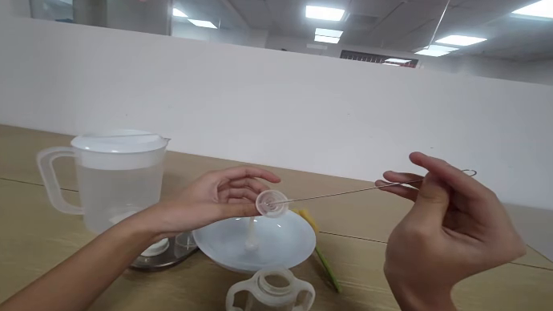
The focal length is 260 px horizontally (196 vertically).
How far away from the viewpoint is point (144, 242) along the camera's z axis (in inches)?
9.09

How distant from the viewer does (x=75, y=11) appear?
5.424 feet

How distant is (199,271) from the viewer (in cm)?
40.2

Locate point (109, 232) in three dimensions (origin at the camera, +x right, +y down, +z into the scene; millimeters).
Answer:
(-143, 87, 223)

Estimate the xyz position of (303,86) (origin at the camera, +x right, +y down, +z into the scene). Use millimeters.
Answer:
(102, -345, 939)

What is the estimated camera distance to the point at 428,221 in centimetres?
16.3

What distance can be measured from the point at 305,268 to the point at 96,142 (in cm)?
42.6

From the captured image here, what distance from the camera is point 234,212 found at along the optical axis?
246 mm

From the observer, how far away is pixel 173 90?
89.1 centimetres

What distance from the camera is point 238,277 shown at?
0.398 metres

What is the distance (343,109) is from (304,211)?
1.942 ft

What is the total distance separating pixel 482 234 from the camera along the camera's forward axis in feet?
0.503

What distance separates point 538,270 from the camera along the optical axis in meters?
0.542

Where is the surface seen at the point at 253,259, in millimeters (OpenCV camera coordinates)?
(-36, 217, 417)
